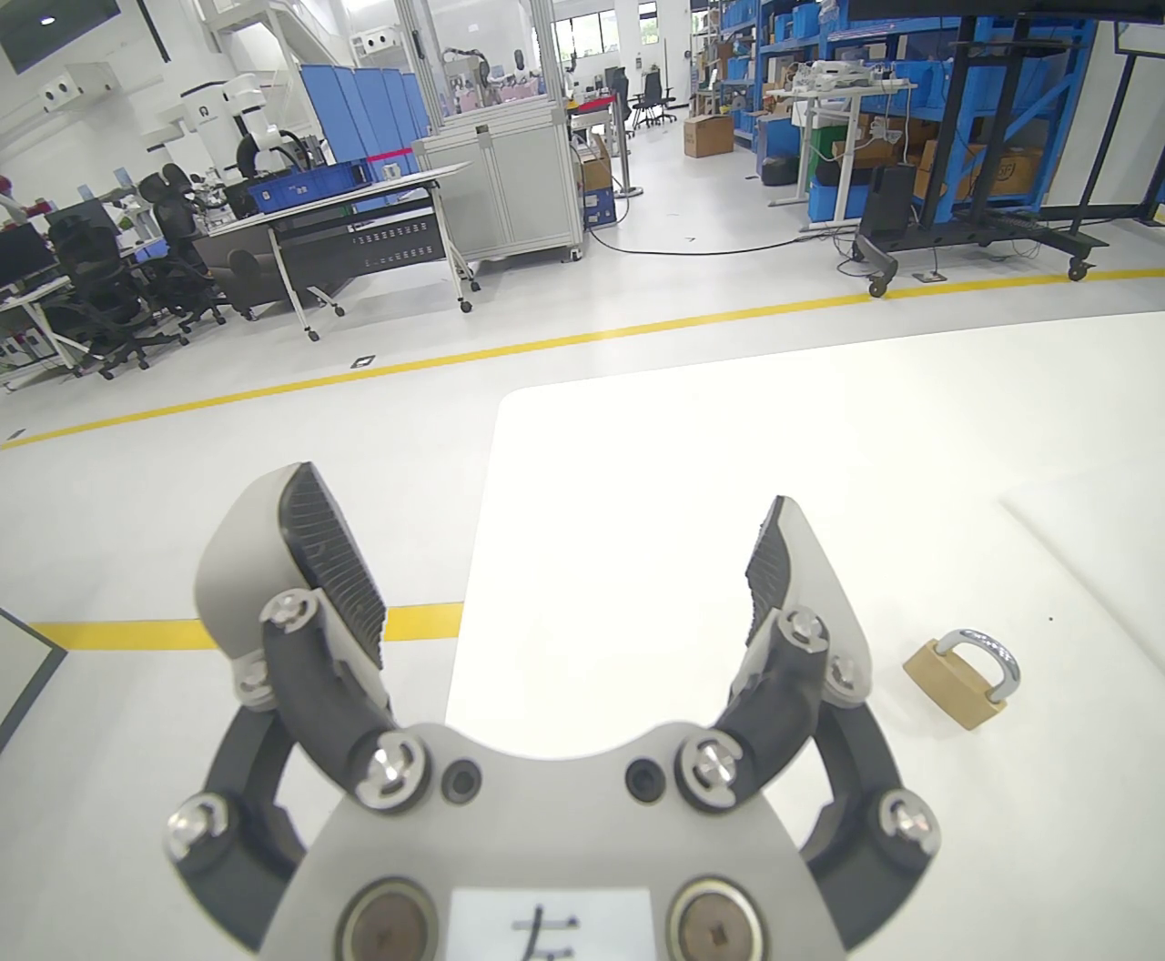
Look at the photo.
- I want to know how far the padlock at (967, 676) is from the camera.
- That's 0.218 metres.
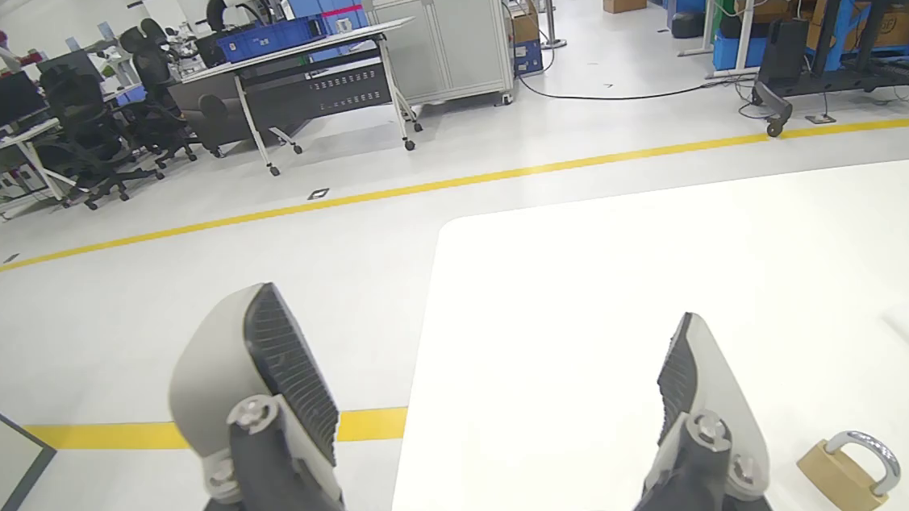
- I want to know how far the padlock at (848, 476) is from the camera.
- That's 0.217 metres.
